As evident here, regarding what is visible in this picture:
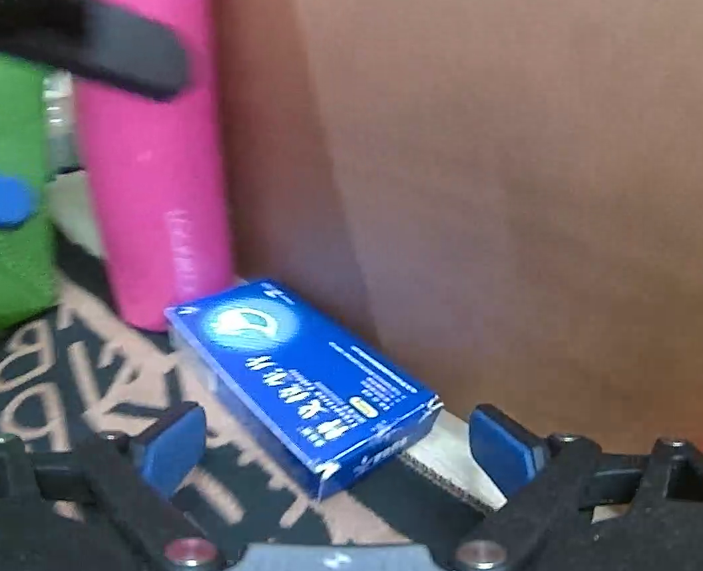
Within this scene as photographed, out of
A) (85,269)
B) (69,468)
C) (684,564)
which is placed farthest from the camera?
(85,269)

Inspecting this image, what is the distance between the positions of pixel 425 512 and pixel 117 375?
0.168m

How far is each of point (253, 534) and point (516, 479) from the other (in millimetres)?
109

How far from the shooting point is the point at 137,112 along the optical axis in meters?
0.214

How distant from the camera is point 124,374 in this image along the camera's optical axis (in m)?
0.241

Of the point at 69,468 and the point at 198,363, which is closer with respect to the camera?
the point at 69,468

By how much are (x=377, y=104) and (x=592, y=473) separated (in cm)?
13.8

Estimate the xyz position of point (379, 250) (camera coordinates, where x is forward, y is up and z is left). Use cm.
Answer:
(20.3, 1.4, -1.1)

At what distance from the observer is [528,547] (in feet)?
0.199

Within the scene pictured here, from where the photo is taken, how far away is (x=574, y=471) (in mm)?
82

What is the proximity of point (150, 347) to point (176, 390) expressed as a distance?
1.62 inches

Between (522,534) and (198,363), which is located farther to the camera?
(198,363)

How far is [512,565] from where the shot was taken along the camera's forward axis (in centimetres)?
5.7

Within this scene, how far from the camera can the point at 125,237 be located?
0.800 ft

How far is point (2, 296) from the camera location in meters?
0.248

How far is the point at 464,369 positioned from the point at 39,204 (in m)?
0.259

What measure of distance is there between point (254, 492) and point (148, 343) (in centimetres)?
12.0

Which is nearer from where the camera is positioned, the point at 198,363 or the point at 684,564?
the point at 684,564

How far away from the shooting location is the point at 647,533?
0.057m

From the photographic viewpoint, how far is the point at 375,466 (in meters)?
0.199

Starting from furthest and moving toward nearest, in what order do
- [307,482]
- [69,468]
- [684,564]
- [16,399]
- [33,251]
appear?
[33,251] > [16,399] > [307,482] > [69,468] > [684,564]

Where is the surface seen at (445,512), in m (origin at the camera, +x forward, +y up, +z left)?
(0.182, -0.090, -0.038)

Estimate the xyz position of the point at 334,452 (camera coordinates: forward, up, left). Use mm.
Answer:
(179, -62, 6)
